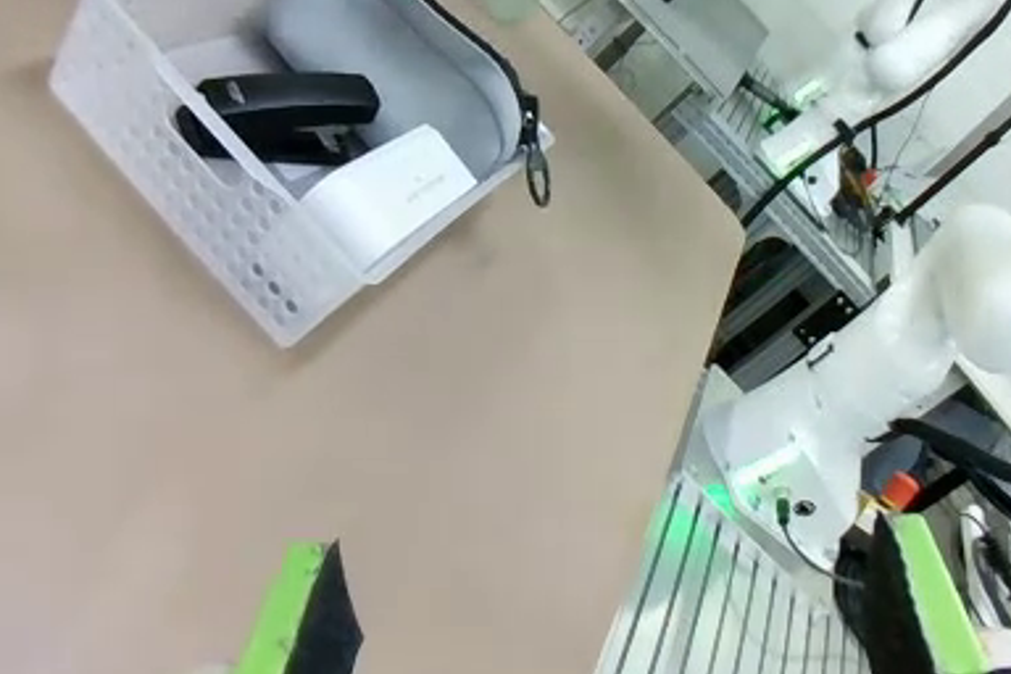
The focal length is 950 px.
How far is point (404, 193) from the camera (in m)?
0.500
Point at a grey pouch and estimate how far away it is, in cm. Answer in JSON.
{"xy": [351, 9], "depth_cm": 61.3}
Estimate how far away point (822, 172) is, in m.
1.976
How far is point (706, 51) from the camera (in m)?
1.954
